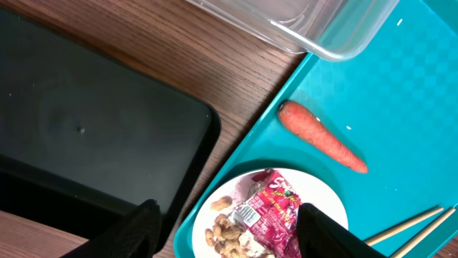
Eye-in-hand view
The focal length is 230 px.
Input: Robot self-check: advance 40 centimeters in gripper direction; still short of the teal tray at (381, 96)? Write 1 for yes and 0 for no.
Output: 0
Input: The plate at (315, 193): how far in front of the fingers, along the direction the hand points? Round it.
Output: It's 14 centimeters.
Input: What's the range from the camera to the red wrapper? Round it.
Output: Depth: 27 centimeters.
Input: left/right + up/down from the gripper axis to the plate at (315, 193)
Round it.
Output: It's 10 centimeters right and 11 centimeters down.
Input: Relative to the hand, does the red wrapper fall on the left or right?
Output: Looks like right.
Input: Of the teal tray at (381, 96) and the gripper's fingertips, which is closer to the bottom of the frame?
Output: The gripper's fingertips are closer to the bottom edge than the teal tray at (381, 96).
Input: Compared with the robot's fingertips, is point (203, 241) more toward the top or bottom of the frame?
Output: Point (203, 241) is closer to the bottom edge than the robot's fingertips.
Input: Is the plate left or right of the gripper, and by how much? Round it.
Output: Looks like 10 centimeters right.
